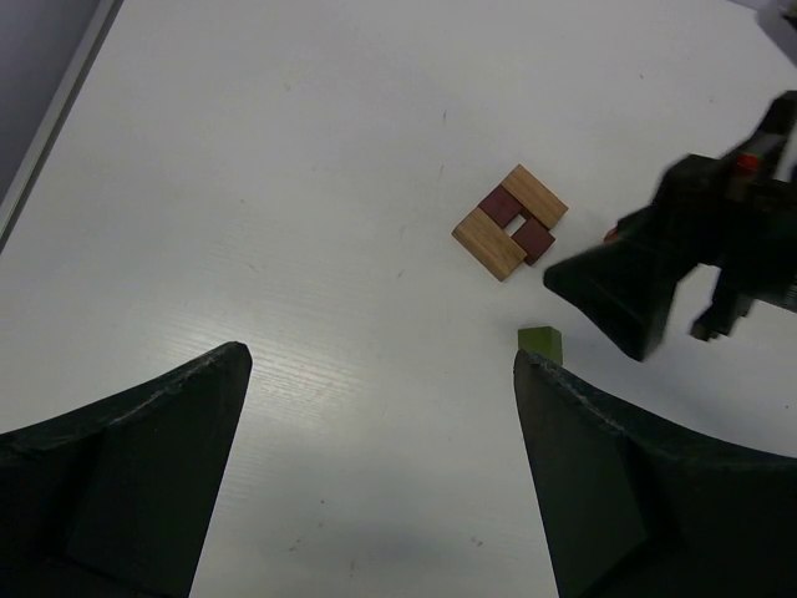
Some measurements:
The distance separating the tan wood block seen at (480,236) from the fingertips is 10.9 inches.
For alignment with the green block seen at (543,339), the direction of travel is right.
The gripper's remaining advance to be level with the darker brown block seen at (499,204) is 9.7 inches.
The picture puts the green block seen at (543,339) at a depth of 15.5 inches.
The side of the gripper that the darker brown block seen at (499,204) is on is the right.
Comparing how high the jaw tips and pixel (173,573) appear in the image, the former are higher.
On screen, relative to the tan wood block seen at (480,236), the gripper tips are lower.
